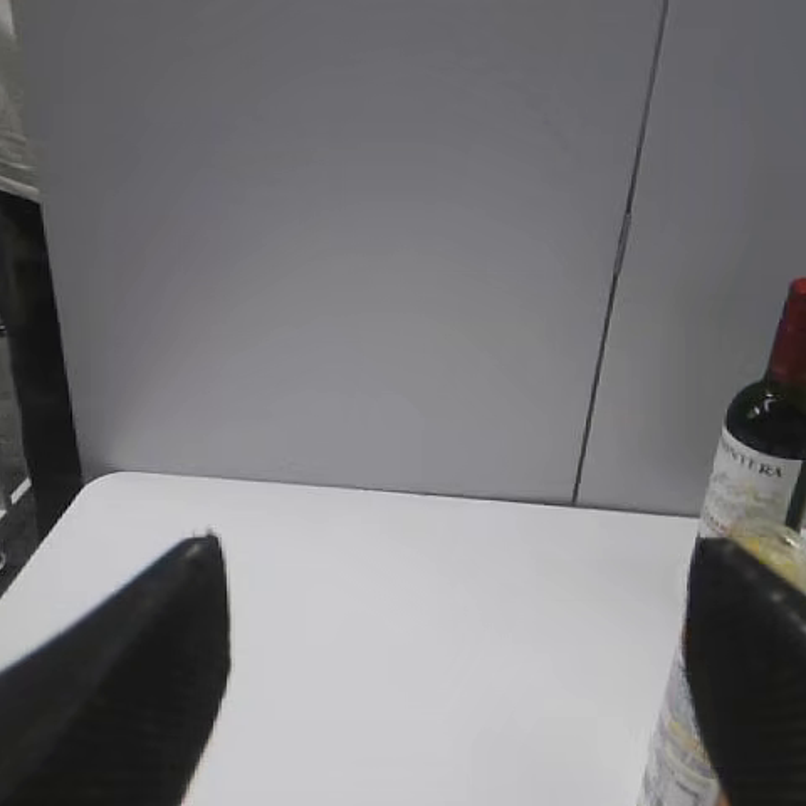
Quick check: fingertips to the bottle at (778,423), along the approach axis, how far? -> 20.9 cm forward.
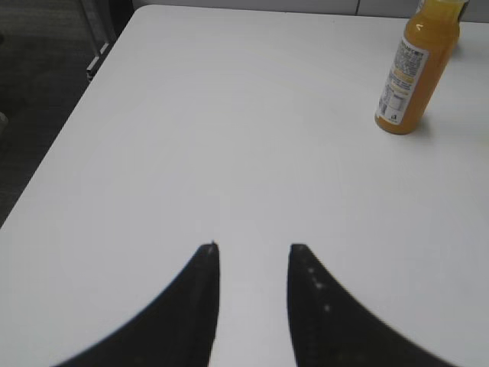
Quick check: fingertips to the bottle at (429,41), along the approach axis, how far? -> 30.0 cm forward.
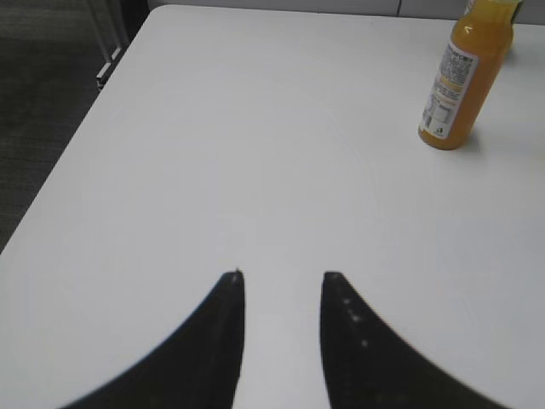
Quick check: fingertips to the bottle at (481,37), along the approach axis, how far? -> 29.8 cm forward.
